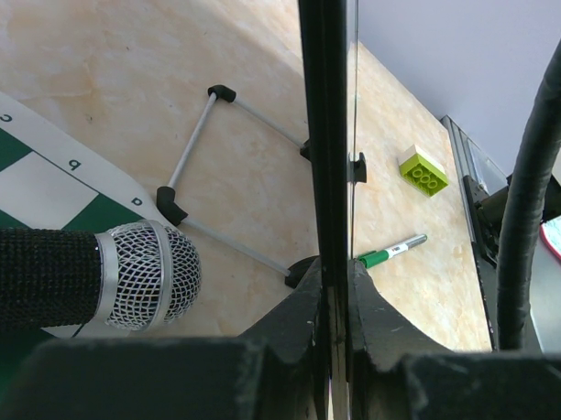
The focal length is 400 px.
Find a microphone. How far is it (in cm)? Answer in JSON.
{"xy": [28, 278], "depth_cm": 14.0}
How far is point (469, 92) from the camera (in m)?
0.831
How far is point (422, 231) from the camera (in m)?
0.481
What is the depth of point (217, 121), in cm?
32.4
